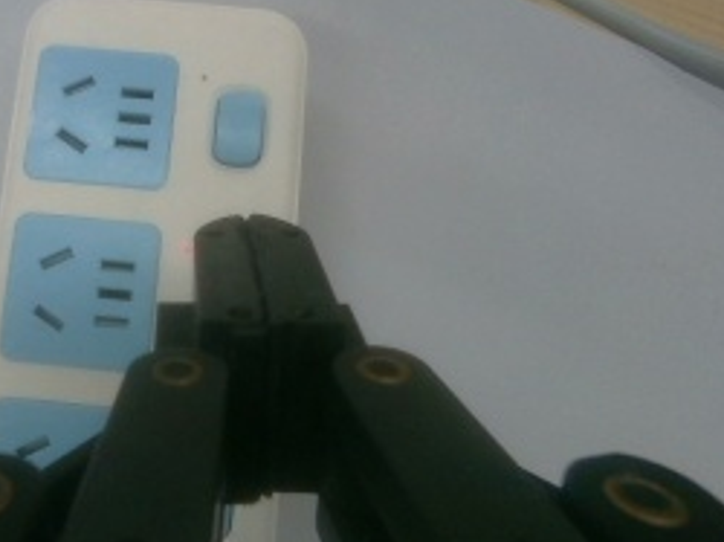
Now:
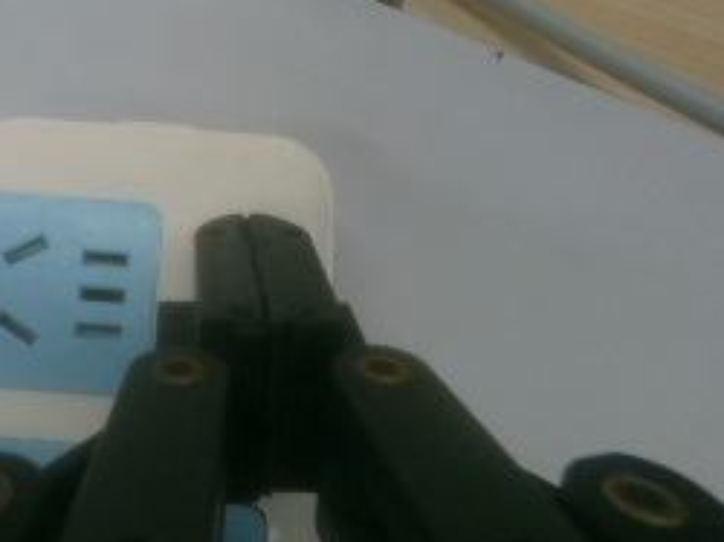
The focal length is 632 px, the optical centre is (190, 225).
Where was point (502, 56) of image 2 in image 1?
out of view
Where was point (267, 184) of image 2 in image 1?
[259, 45]
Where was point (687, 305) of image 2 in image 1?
[592, 168]
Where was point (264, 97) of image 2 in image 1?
out of view
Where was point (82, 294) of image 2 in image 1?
[120, 119]
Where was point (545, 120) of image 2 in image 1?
[486, 22]
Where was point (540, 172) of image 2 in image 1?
[479, 62]
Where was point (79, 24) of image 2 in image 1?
out of view
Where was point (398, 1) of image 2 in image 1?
out of view
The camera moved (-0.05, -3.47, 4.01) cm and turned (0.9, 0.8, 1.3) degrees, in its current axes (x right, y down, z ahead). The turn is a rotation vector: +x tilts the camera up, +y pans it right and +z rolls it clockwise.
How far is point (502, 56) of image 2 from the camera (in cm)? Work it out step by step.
Match in image 1: out of view, so can't triangulate
Depth: about 15.2 cm
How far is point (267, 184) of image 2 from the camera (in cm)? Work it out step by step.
Match in image 1: (259, 45)
Lens distortion: small
Corrected for the turn = (259, 45) rotated by (-0.9, -0.8, -1.3) degrees = (246, 55)
Shift in y = 55 - 184 = -129 px
Pixels from centre = 55 - 225 = -170 px
Depth = (focal length * move down - pixels from centre * move ahead) / shift = (632 * (-3.47) - (-170) * 4.01) / (-129) = (-2193.04 - (-681.7)) / (-129) = -1511.34 / (-129) = 11.7 cm
